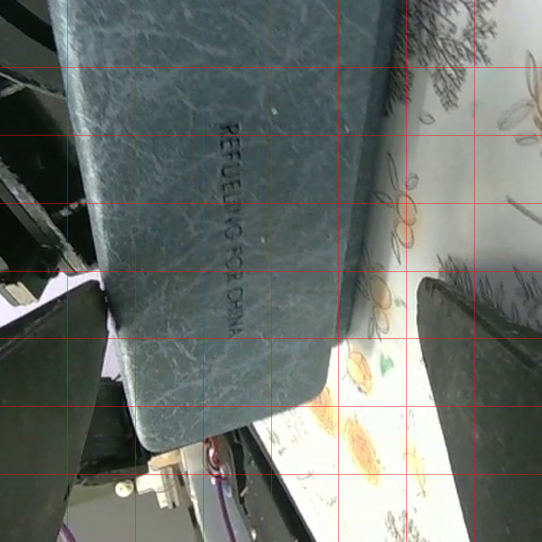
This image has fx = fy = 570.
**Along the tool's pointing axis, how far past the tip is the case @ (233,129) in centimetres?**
1.2 cm or so.

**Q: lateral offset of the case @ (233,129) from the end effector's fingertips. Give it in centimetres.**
Should be 0.5 cm to the left.

